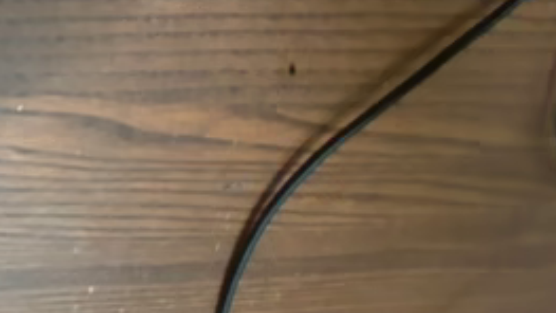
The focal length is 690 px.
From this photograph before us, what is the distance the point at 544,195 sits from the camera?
0.35 m

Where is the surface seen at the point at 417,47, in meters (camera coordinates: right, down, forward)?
(0.052, -0.041, 0.266)

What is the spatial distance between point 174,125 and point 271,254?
0.09 meters

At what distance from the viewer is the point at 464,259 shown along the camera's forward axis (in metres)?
0.36

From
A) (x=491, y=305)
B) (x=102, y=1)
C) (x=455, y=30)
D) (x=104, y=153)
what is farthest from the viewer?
(x=491, y=305)

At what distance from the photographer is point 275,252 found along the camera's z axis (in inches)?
11.72

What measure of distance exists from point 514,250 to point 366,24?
0.18m

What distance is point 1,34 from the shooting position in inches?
7.68

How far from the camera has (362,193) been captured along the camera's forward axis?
0.981ft

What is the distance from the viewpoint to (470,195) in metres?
0.33

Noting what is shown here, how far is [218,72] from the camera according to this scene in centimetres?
23.4

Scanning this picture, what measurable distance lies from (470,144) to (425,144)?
0.082 feet

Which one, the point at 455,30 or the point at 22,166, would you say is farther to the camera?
the point at 455,30

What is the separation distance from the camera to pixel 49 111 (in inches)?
8.46

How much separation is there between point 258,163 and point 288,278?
7.1 centimetres

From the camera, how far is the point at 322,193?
0.29 m

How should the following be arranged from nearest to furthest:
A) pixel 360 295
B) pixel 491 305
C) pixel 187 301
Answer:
pixel 187 301 < pixel 360 295 < pixel 491 305

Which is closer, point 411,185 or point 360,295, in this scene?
point 411,185

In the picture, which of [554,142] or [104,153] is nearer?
[104,153]

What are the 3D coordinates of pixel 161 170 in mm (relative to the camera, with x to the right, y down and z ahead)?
(-42, 5, 246)

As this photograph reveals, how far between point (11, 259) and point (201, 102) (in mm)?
89

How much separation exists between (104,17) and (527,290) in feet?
0.99

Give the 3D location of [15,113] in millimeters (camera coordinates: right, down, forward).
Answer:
(-83, -14, 210)
